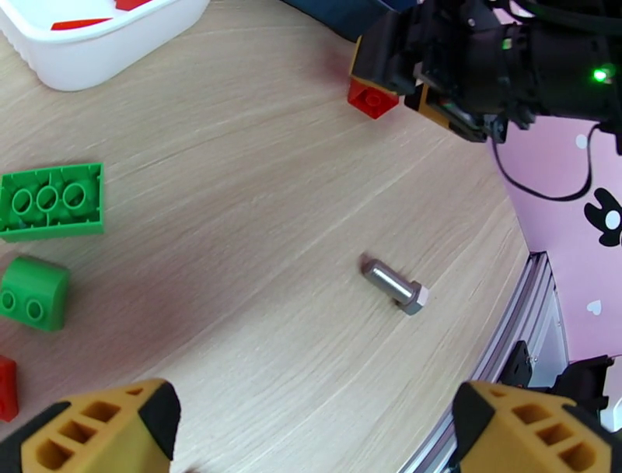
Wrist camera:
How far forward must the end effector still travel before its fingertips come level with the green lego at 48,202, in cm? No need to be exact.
about 5 cm
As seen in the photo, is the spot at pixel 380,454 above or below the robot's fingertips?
below
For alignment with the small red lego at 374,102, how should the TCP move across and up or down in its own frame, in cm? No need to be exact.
right: 5 cm; up: 7 cm
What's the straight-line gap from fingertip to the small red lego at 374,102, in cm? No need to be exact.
about 24 cm
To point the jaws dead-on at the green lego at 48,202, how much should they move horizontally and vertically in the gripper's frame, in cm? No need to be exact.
left: 13 cm; up: 5 cm
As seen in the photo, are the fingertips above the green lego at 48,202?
no
